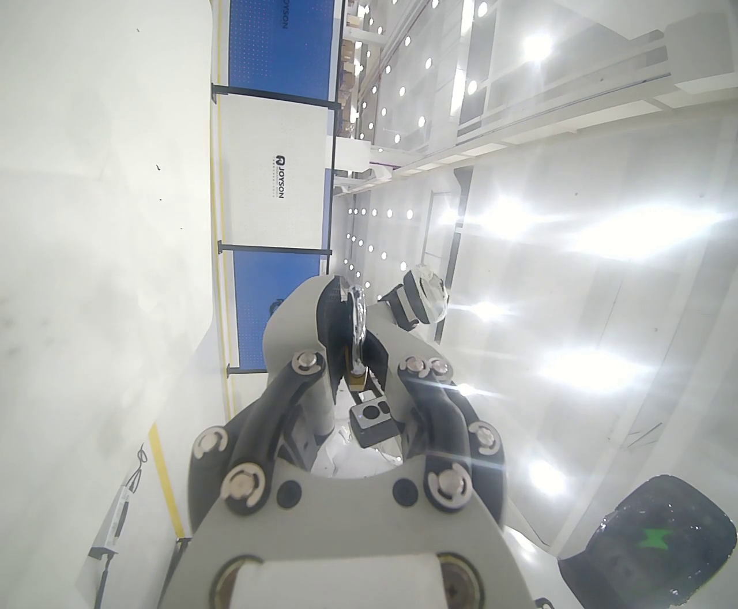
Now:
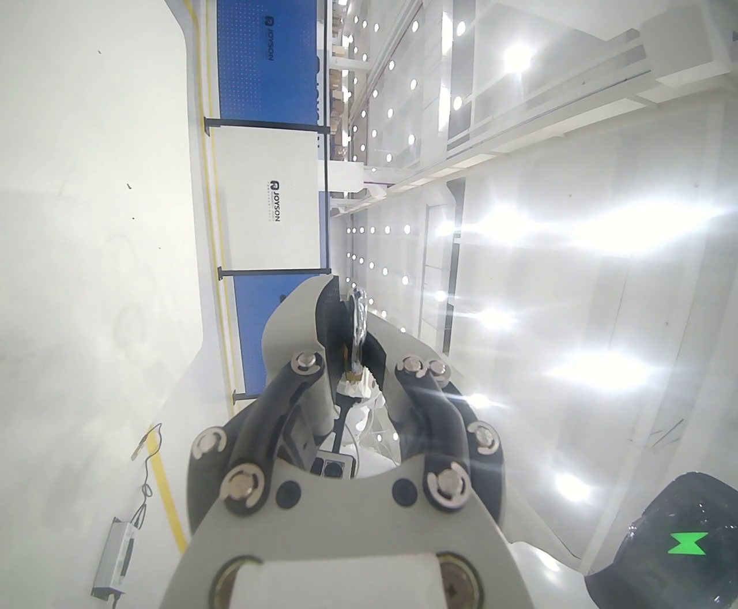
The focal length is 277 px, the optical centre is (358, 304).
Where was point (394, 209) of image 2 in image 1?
[398, 192]
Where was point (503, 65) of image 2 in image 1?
[522, 52]
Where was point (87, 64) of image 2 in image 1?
[124, 42]
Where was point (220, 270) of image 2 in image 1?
[220, 243]
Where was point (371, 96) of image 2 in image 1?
[383, 71]
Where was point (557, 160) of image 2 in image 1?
[568, 156]
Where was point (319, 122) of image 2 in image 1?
[330, 97]
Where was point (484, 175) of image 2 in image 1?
[493, 165]
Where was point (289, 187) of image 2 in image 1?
[295, 163]
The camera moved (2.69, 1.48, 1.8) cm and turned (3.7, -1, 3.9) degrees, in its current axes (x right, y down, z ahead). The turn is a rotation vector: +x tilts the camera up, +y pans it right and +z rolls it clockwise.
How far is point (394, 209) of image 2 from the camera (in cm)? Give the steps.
In image 1: (398, 192)
Lens distortion: small
Corrected for the turn = (398, 192) rotated by (-3.7, 1, -3.9) degrees = (395, 210)
Disparity in x = 395 − 394 = 1 px, too small to triangulate
Depth ≈ 691.4 cm
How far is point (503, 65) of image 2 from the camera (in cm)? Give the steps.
In image 1: (522, 52)
Lens distortion: too large to triangulate
Depth ≈ 341.0 cm
